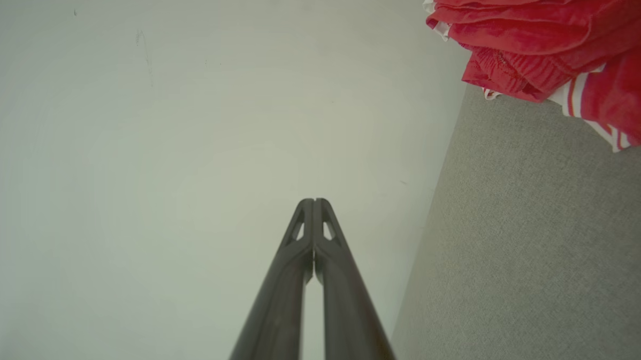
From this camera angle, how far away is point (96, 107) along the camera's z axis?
1.601 feet

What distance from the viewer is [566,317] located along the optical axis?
0.532 ft

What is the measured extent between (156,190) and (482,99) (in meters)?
0.627

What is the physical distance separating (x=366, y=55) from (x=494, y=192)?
30.8cm

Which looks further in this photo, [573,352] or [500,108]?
[500,108]

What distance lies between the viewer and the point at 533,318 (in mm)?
189

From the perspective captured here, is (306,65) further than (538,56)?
Yes

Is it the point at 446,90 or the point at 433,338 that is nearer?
the point at 433,338

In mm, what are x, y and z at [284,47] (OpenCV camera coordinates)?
(-62, -226, 445)

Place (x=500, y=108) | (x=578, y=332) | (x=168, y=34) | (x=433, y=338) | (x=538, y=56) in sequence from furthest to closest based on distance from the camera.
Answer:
(x=168, y=34)
(x=433, y=338)
(x=500, y=108)
(x=578, y=332)
(x=538, y=56)

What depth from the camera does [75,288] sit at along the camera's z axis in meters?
0.727

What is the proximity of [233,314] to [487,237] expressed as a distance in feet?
2.409

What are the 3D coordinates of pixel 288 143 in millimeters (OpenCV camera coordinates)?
(-66, -73, 523)

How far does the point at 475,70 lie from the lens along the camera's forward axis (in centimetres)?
23.6

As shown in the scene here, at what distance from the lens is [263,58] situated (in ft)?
1.485

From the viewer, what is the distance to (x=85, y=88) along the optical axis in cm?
47.2

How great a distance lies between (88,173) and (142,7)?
14.59 inches

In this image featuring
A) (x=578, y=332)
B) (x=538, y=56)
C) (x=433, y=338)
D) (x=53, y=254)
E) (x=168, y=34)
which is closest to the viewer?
(x=538, y=56)

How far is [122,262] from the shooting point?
672 millimetres

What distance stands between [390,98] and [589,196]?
1.172 ft

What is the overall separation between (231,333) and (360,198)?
595mm

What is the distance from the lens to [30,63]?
0.446 meters

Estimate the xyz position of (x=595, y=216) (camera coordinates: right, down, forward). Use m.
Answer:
(0.166, 0.022, 0.151)
